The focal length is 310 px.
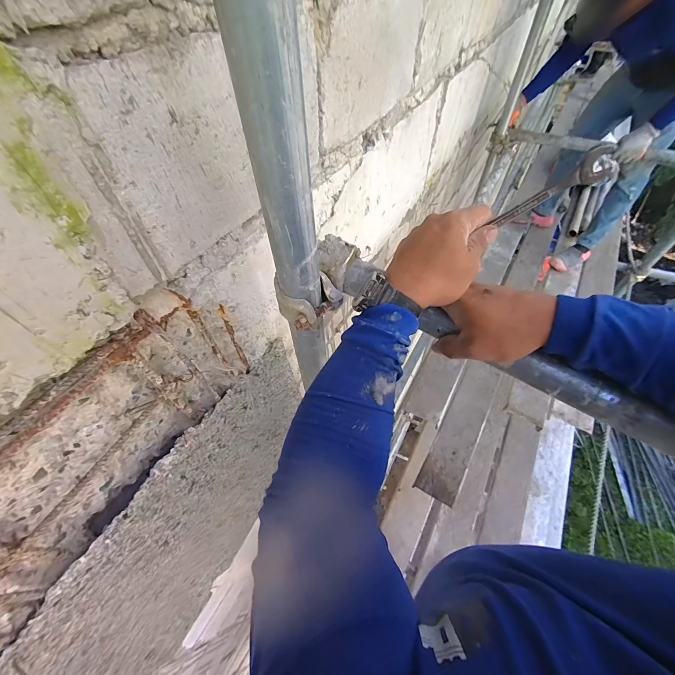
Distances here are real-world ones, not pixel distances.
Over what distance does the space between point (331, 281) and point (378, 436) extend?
198 millimetres

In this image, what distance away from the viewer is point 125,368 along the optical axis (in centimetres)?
46.0

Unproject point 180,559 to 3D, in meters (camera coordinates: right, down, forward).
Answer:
(-0.355, 0.502, 0.701)

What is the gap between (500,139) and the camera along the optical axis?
1.532 meters

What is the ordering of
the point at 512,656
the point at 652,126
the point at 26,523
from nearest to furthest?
the point at 512,656 → the point at 26,523 → the point at 652,126

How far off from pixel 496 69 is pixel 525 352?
2.001 m

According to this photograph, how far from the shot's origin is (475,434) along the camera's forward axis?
48.03 inches

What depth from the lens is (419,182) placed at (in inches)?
45.72

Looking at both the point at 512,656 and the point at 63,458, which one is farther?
the point at 63,458

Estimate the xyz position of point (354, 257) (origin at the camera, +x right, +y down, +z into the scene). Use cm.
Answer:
(2.2, -10.1, 39.4)

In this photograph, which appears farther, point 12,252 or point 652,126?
point 652,126

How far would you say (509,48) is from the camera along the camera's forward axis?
1.571 meters

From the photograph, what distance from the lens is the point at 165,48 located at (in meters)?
0.283

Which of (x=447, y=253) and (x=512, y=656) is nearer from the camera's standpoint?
(x=512, y=656)

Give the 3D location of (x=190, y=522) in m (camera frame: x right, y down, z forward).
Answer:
(-0.321, 0.405, 0.678)

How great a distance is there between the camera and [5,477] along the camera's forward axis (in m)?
0.376

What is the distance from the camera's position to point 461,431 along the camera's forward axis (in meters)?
1.222

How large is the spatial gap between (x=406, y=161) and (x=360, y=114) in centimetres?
37.4

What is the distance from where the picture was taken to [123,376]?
0.461 metres

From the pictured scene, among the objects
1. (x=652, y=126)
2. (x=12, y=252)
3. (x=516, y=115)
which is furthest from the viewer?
(x=516, y=115)

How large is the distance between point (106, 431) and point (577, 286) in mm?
2077

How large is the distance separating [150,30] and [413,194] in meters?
1.013

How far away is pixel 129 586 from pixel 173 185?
69.7cm
